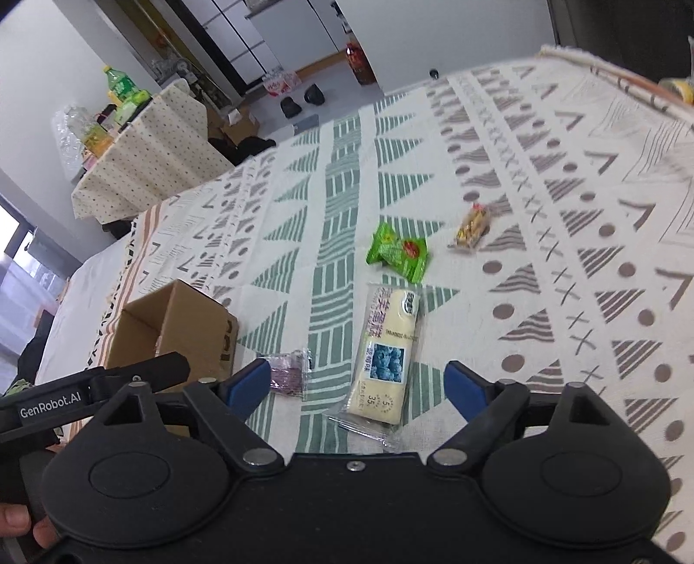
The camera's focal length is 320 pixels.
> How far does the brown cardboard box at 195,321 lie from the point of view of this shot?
approximately 0.301 metres
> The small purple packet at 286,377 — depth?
approximately 0.285 metres
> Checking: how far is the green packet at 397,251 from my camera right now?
approximately 0.299 metres
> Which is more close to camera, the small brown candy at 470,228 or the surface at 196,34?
the small brown candy at 470,228
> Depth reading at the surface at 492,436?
approximately 0.062 metres
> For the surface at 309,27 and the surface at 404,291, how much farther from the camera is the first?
approximately 1.652 metres
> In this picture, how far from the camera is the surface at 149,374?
approximately 0.143 metres
